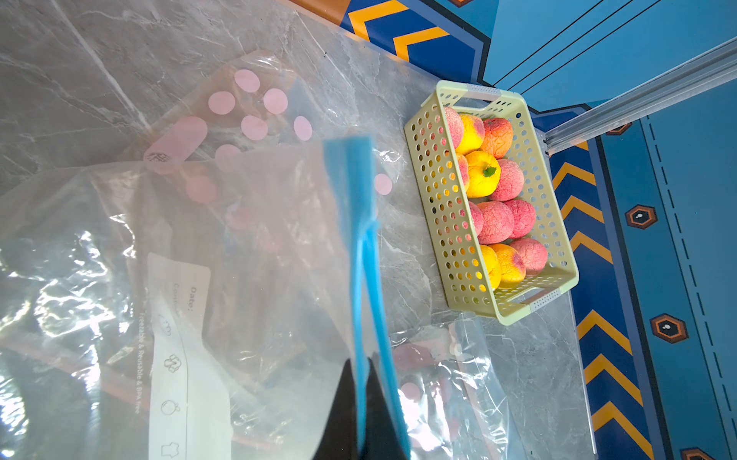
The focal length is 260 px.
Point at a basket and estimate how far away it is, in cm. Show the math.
Position in the image: (466, 286)
Edges: (453, 82), (521, 317)
Apparent size = √((521 - 453)² + (317 - 82)²) = 245 px
Real size ≈ 29.8 cm
Distance from the camera = focal length × real size / apparent size = 260 × 29.8 / 245 = 31.6 cm
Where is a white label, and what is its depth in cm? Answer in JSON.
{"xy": [190, 430], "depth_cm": 21.7}
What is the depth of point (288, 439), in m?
0.25
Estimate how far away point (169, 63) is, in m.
0.27
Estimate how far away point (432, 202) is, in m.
0.37
